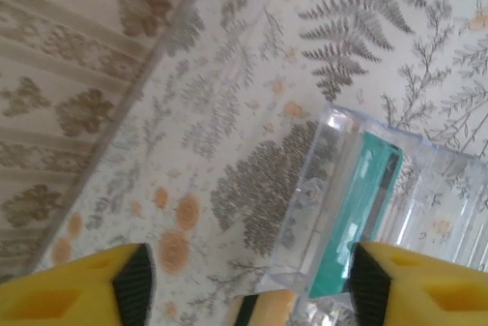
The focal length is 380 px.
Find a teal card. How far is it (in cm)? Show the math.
Pixel: (357, 209)
Edge pixels: (332, 295), (386, 141)
Size in the image = sqrt((386 - 332)**2 + (295 - 141)**2) = 163 px
Real size ~ 8.9 cm
Distance = focal length * real size / size in the image = 380 * 8.9 / 163 = 20.7 cm
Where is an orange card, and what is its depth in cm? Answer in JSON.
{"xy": [265, 325], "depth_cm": 20.8}
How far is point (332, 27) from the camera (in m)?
0.319
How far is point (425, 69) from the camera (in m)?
0.273
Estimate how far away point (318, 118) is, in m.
0.311
